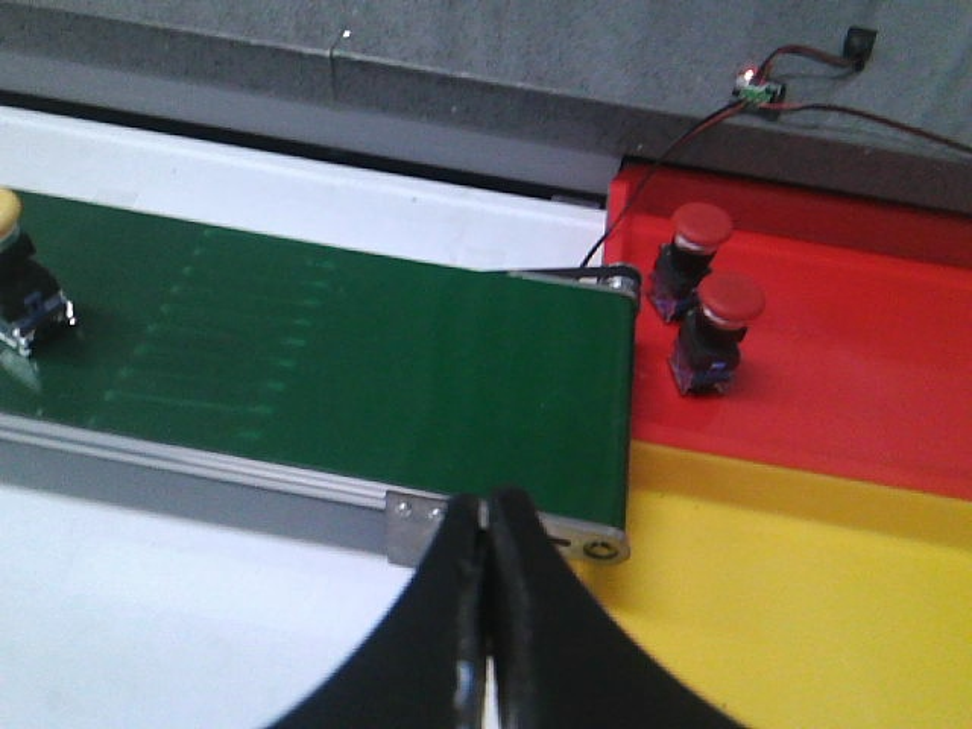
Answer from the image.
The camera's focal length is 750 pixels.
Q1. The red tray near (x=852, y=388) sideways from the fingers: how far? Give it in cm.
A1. Right by 23.7 cm.

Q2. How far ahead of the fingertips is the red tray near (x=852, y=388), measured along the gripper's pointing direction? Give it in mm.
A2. 355 mm.

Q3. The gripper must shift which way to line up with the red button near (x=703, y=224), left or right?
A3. Right.

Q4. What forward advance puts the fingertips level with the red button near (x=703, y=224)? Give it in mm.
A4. 370 mm.

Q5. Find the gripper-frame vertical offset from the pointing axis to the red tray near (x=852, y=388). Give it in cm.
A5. Down by 12.7 cm.

